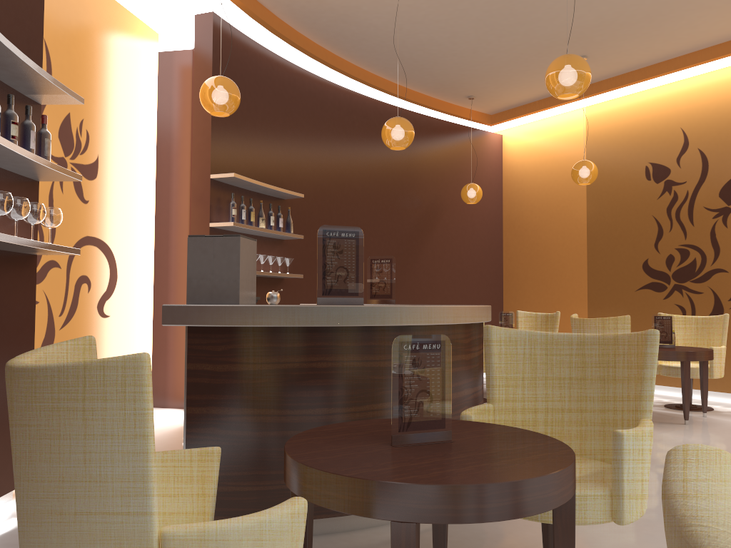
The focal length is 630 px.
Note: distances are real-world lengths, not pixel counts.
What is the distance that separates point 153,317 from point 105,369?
19.0 ft

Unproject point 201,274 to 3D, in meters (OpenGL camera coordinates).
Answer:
(-0.80, 0.00, -3.08)

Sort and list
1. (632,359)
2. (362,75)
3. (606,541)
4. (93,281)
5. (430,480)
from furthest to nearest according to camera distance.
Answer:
(362,75) > (93,281) > (606,541) > (632,359) > (430,480)

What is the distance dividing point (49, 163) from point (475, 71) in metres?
5.86

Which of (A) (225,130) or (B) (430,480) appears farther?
(A) (225,130)

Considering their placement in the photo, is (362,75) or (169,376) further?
(362,75)

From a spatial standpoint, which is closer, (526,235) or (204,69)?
(204,69)

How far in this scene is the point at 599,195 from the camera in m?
8.66

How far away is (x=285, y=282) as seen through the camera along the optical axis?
6921 mm

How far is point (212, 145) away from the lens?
5.82 m

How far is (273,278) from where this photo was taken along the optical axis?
6.73m

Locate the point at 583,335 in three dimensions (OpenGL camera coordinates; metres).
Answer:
(0.95, -0.27, -2.77)

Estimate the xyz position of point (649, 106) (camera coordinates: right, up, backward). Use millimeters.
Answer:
(3645, 2145, -8112)

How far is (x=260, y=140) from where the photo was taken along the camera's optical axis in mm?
6583

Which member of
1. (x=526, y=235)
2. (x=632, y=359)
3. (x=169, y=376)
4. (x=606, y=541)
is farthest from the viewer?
(x=526, y=235)

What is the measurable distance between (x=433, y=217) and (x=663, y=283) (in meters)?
3.13

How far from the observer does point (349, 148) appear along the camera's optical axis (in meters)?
7.95

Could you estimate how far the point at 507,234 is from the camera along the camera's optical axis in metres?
9.95

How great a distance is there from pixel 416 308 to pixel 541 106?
6.65m

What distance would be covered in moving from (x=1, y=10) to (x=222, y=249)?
5.62ft

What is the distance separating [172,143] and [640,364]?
5.57 m

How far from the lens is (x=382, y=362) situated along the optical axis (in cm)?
316

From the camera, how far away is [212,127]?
19.1 feet
